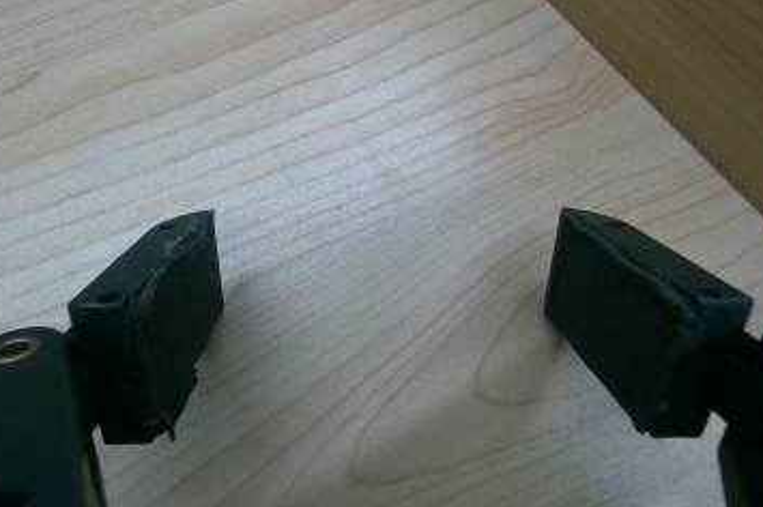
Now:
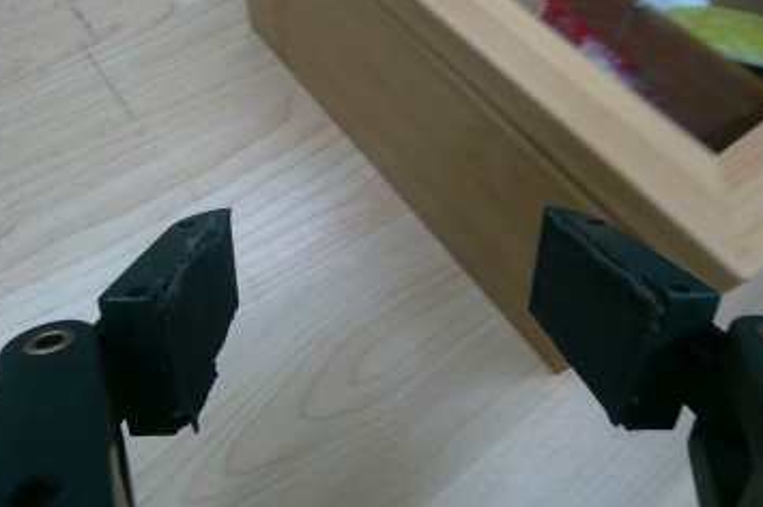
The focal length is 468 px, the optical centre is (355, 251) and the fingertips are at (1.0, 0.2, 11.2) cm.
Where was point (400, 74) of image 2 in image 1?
out of view
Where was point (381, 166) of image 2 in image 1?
[584, 28]
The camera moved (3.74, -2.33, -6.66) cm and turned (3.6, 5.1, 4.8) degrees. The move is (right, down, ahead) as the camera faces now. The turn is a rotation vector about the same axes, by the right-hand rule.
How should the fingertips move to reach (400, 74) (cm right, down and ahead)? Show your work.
Same point in image 1: out of view, so can't triangulate
Depth by eye ≈ 15.9 cm
Right of the camera = (x - centre x) · depth / focal length = (400 - 355) · 15.9 / 468 = 1.5 cm
Down from the camera = (y - centre y) · depth / focal length = (74 - 251) · 15.9 / 468 = -6.0 cm
From the fingertips = (right, down, depth) - fingertips = (1.5, -6.0, 15.9) - (1.0, 0.2, 11.2) = (0.5, -6.2, 4.7) cm
Would closing now pinch that exact spot? no
